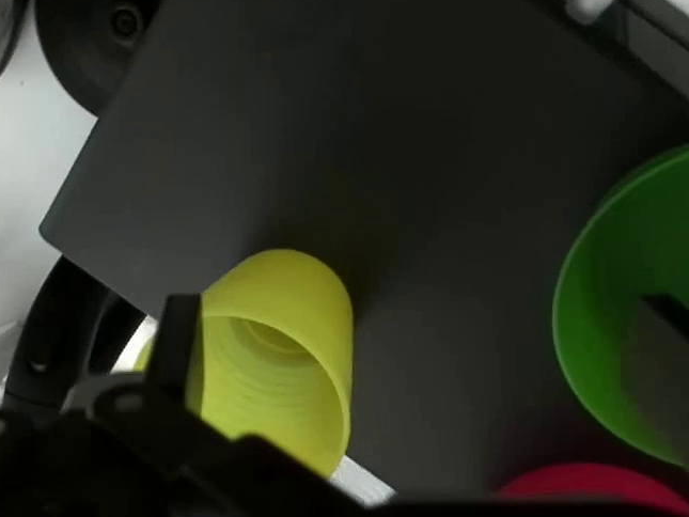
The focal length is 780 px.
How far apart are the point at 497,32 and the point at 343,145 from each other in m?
0.071

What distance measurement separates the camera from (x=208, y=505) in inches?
3.50

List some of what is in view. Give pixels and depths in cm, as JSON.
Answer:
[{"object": "yellow cup", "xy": [272, 302], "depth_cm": 26.5}]

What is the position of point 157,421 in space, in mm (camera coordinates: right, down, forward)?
(-27, 23, 109)

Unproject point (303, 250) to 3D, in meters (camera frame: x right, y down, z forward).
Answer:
(-0.018, -0.003, 0.331)

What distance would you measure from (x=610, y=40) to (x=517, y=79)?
0.039 meters

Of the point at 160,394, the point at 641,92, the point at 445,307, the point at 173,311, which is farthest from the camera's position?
the point at 445,307

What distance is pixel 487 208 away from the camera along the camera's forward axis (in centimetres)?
31.0

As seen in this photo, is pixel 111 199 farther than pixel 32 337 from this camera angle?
No

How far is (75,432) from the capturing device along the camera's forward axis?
11.2 centimetres

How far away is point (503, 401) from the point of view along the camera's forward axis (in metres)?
0.339

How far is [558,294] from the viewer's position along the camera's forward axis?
0.265 metres

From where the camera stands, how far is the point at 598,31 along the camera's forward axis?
0.294 m

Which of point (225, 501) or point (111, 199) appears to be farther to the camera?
point (111, 199)

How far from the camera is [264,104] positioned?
31.0 cm

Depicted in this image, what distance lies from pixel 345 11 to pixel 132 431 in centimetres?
22.0

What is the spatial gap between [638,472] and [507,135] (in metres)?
0.150

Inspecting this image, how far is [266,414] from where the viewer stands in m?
0.314
